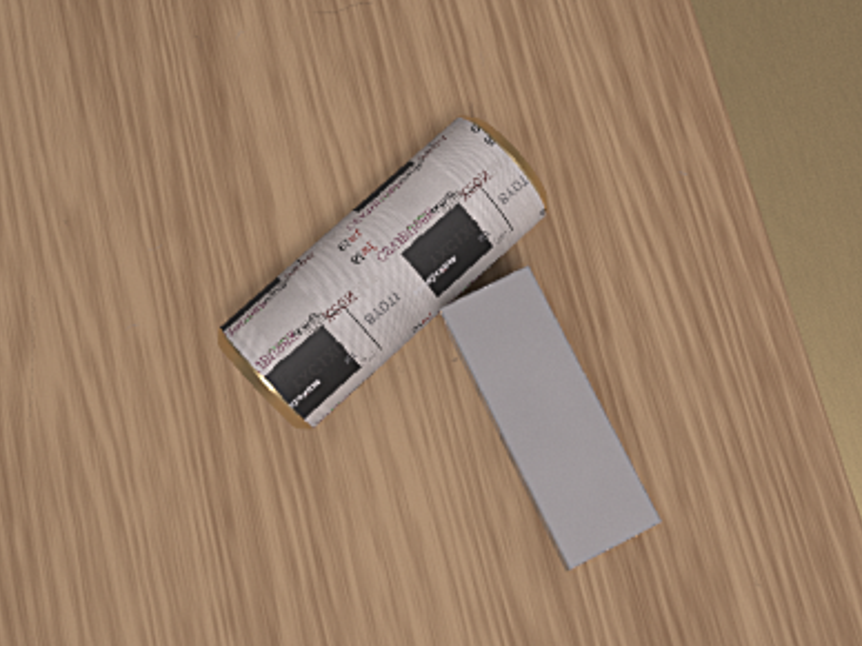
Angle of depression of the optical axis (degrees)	77
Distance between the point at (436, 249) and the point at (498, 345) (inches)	2
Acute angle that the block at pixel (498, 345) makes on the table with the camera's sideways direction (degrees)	64
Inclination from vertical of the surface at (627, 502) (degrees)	90
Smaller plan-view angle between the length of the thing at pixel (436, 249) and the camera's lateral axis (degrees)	43
